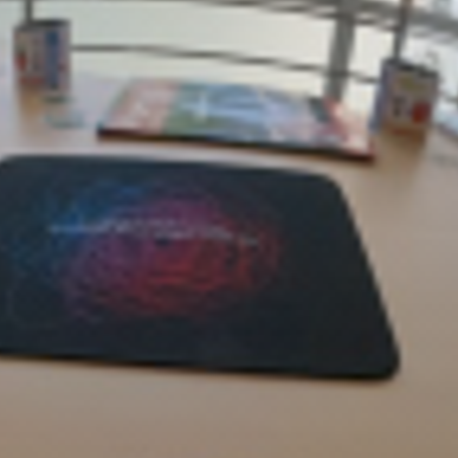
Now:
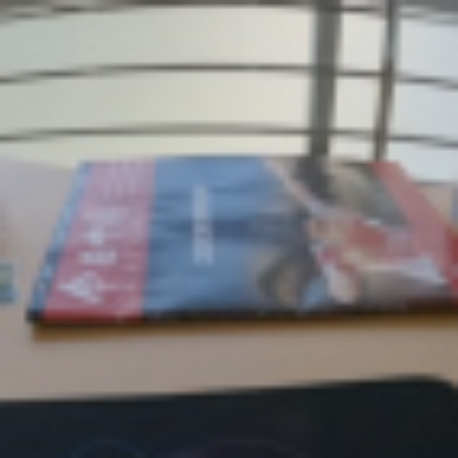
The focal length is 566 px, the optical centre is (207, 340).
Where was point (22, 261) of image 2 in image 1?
[87, 112]
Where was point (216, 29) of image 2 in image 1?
[245, 27]
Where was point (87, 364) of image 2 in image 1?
[125, 150]
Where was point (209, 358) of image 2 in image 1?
[194, 155]
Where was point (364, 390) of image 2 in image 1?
[277, 173]
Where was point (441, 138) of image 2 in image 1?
hidden
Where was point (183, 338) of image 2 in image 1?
[181, 147]
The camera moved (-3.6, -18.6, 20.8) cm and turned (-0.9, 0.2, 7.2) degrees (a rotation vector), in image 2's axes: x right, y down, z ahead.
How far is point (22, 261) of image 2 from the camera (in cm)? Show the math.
Match in image 1: (87, 112)
Lens distortion: too large to triangulate
Estimated depth ~ 36.3 cm
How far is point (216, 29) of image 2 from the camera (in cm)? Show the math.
Match in image 1: (245, 27)
Lens distortion: too large to triangulate
Estimated depth ~ 152.7 cm
